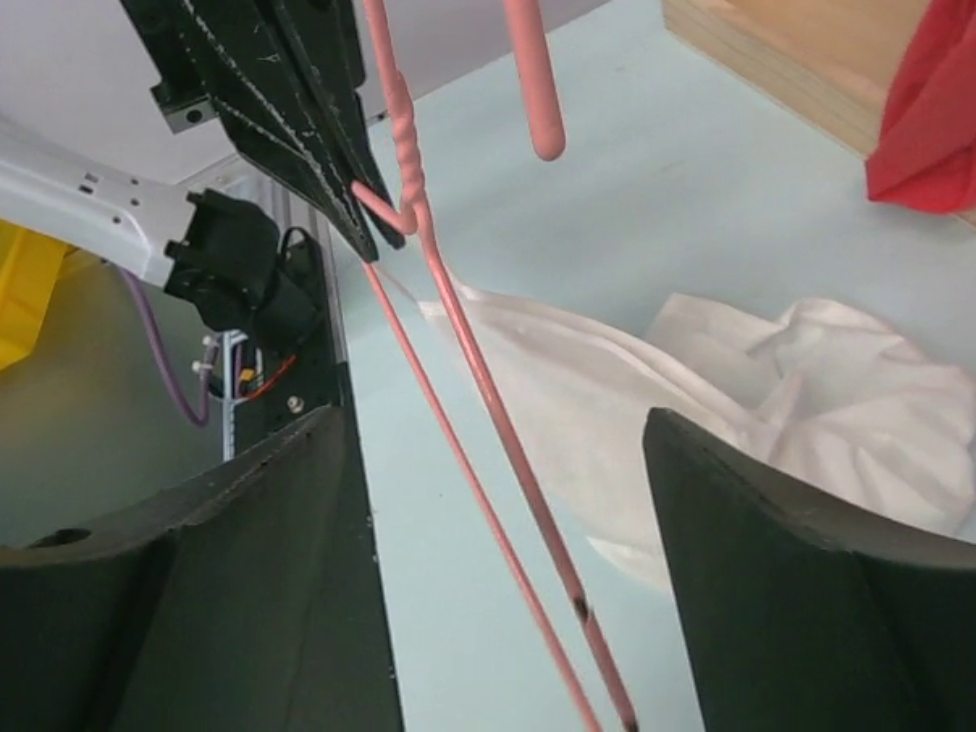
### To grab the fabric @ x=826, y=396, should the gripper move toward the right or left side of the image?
Right.

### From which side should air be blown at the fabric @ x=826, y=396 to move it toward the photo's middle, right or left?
Right.

